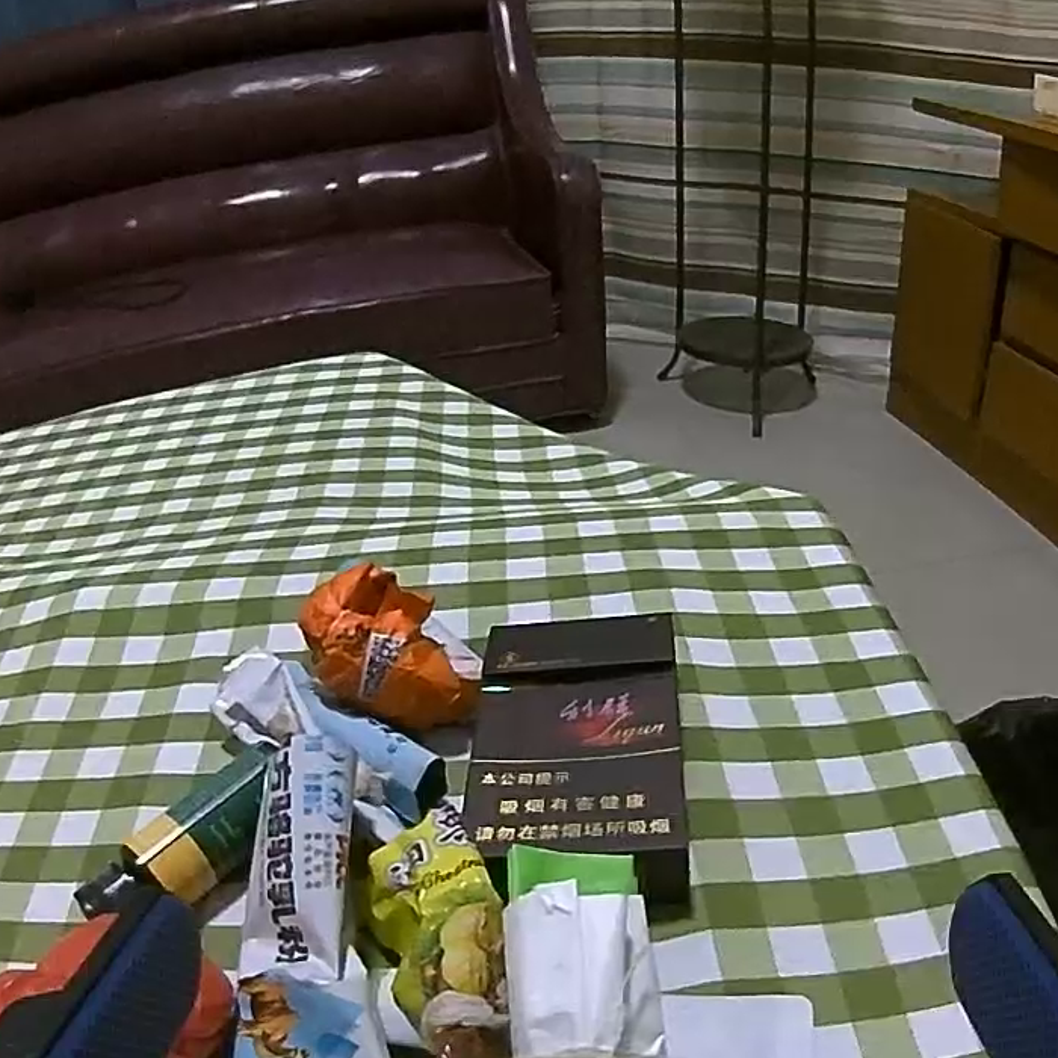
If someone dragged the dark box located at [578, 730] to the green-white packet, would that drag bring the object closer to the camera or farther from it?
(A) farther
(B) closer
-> B
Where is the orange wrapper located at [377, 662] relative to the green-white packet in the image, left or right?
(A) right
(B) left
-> B
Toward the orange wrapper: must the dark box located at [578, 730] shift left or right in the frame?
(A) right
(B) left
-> B
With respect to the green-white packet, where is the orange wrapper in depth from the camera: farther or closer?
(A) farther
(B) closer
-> A
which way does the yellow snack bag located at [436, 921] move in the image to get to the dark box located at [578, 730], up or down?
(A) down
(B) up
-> B
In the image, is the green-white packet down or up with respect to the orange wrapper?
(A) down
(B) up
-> A
